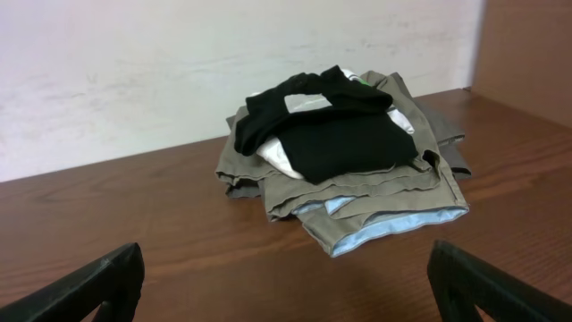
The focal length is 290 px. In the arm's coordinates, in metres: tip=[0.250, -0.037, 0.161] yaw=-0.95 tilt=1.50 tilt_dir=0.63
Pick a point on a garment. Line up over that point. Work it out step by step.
Garment: pixel (328, 135)
Where the gripper would land: below the image
Error right in the image ≈ 0.041 m
Error up in the image ≈ 0.251 m
Image right, in the arm's axes = (cos(yaw), sin(yaw)) = (cos(-0.95), sin(-0.95)) = (0.582, -0.813)
Image up, in the arm's axes = (-sin(yaw), cos(yaw)) = (0.813, 0.582)
Move = error right * image right + error up * image up = 0.041 * (0.582, -0.813) + 0.251 * (0.813, 0.582) = (0.228, 0.113) m
Goal = tip + move = (0.250, -0.037) + (0.228, 0.113) = (0.478, 0.076) m
Distance to move = sqrt(0.228^2 + 0.113^2) = 0.254 m
Lined up before moving (within 0.02 m)? 0.254 >= 0.02, so no
